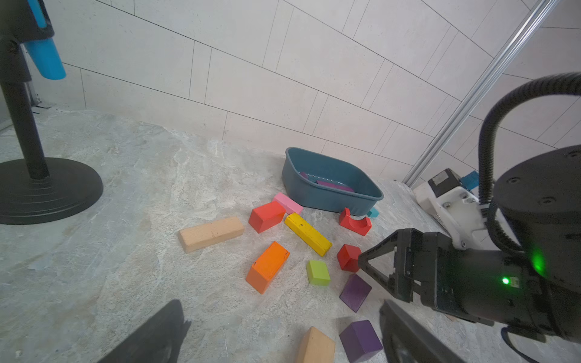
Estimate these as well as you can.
Input: Distance to the point at (364, 130) exceeds distance to the point at (219, 159) by how much? (in cm)
Output: approx. 27.9 centimeters
Input: Depth estimate for the point at (436, 13), please. (in cm)
Output: approx. 61.2 centimeters
Input: Estimate the distance that separates the point at (212, 158) and the point at (436, 13). (in cm)
Output: approx. 77.2 centimeters
Input: the depth at the point at (212, 158)? (in cm)
Output: approx. 49.4 centimeters
Input: Could you estimate how far the point at (159, 98) is from the camera? (in cm)
Output: approx. 52.1 centimeters
Input: How far apart, point to point, are the point at (219, 159) and the point at (95, 88)? (in cm)
Output: approx. 32.1 centimeters
